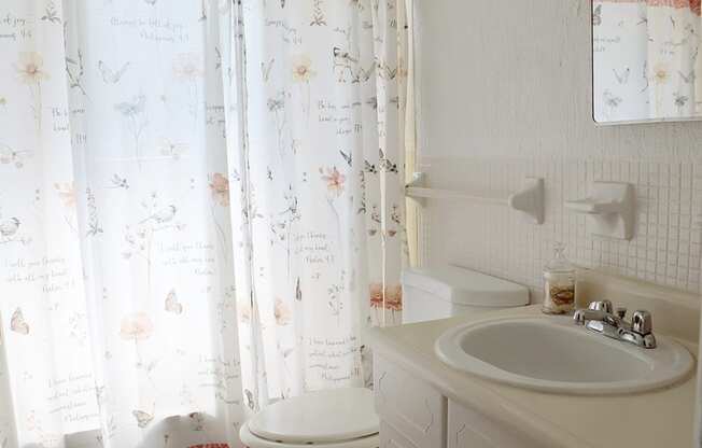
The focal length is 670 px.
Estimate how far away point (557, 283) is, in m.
1.48
